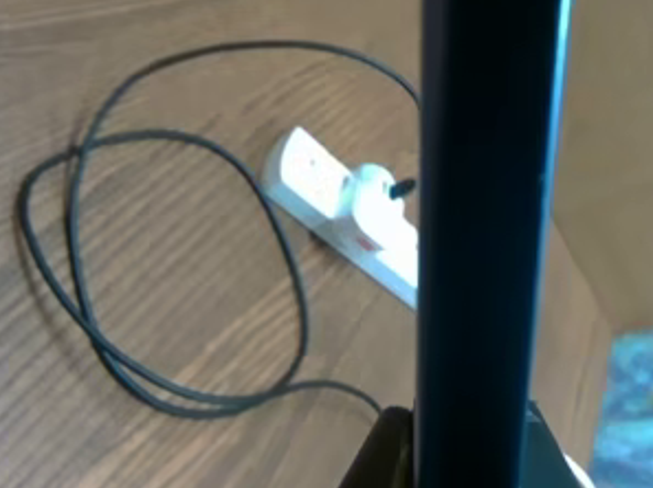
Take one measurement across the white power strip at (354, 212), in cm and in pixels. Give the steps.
True size ≈ 7.2 cm
Endpoints: (330, 245), (386, 172)
Apparent size = √((386 − 330)² + (245 − 172)²) = 92 px
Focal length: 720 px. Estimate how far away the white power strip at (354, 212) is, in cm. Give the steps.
Depth = focal length × true size ÷ apparent size = 720 × 7.2 ÷ 92 = 56.3 cm
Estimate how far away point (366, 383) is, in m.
0.548
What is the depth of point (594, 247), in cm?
102.9
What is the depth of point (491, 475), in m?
0.068
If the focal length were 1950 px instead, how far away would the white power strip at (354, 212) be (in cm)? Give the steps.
Depth = focal length × true size ÷ apparent size = 1950 × 7.2 ÷ 92 = 152.6 cm
